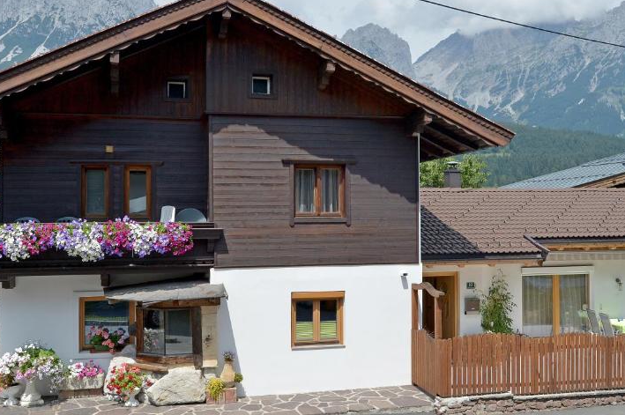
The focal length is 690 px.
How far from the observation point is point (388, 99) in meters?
14.9

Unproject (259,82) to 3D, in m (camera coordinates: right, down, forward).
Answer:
(-1.11, -2.62, 14.45)

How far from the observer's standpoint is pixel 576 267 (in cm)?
1862

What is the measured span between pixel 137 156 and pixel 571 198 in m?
13.7

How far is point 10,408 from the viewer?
13227 mm

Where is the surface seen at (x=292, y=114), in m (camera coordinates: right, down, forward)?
(-0.42, -1.93, 14.41)

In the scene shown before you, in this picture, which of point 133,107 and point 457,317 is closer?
point 133,107

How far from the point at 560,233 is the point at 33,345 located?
13302 mm

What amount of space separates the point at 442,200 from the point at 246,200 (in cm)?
799

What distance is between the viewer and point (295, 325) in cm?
1449

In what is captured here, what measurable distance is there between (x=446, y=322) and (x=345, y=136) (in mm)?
5822

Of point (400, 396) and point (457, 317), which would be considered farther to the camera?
point (457, 317)

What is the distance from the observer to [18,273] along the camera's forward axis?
13.0m

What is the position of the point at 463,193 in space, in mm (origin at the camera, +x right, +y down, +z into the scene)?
(4597, -431, 20981)

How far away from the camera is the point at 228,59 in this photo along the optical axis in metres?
14.2

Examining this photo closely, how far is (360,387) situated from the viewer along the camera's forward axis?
14.8 m

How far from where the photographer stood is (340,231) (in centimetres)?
1464

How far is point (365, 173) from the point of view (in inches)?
582

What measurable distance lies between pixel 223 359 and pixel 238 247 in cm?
230

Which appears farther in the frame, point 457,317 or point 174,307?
point 457,317

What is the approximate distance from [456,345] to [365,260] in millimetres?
2619
